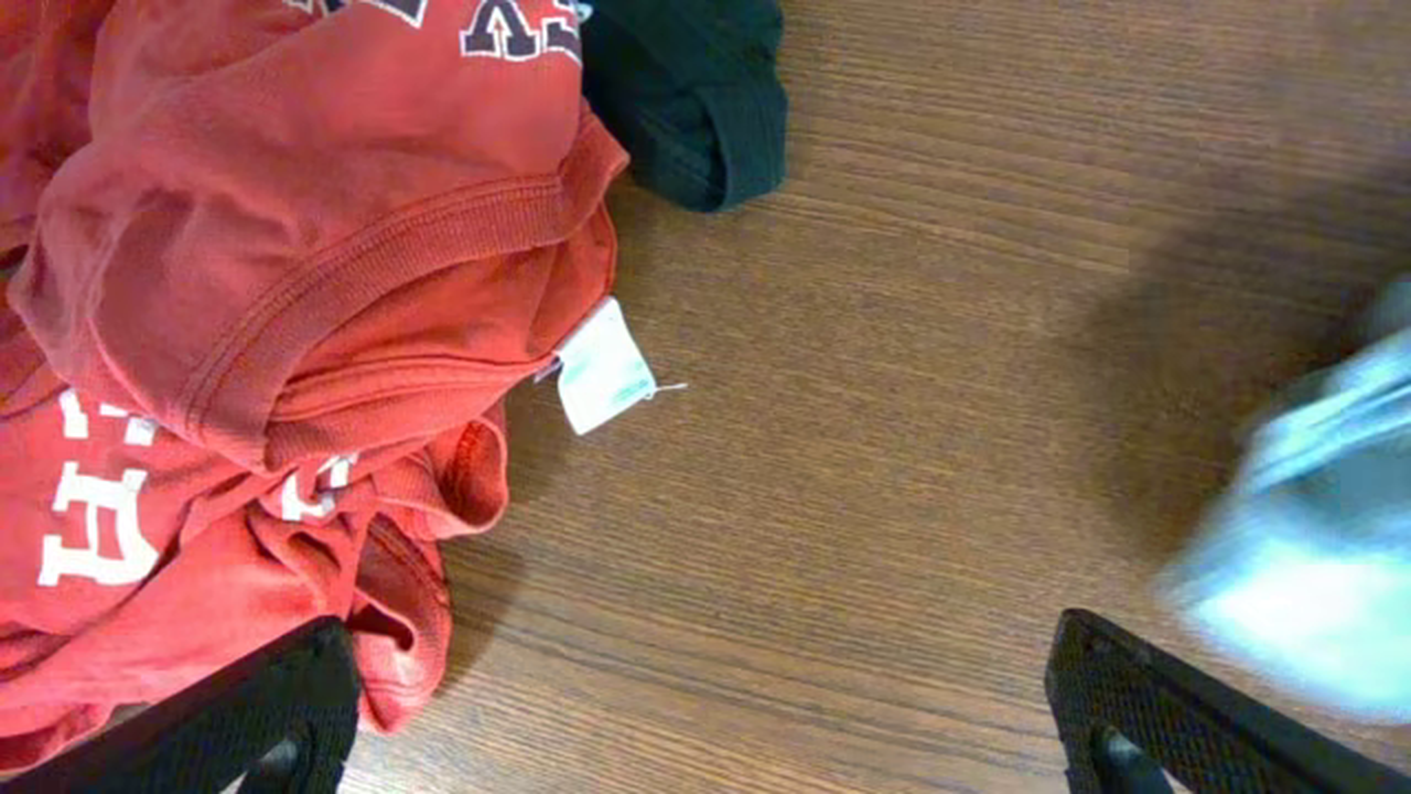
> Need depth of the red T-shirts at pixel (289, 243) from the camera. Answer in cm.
19.1 cm
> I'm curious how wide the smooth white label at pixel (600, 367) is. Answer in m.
0.030 m
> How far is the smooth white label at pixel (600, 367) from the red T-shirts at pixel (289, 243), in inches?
3.9 in
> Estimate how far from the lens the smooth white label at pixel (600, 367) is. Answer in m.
0.245 m
